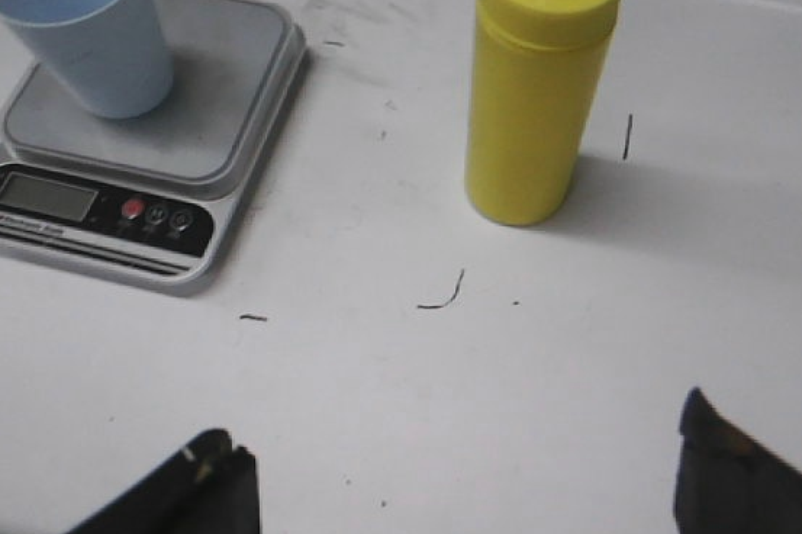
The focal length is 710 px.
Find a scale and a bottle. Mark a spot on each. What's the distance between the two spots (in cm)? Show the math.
Scale: at (135, 200), depth ≈ 40.7 cm
Bottle: at (547, 2), depth ≈ 28.8 cm
Offset in the image plane ≈ 22.7 cm
Depth offset = 40.7 - 28.8 = 11.9 cm
Distance = sqrt(offset in the image plane^2 + depth offset^2) = sqrt(22.7^2 + 11.9^2) = 25.6 cm
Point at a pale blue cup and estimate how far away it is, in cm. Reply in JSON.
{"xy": [109, 31], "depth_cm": 34.8}
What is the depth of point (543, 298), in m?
0.41
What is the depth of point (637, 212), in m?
0.44
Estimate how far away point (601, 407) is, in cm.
38.3
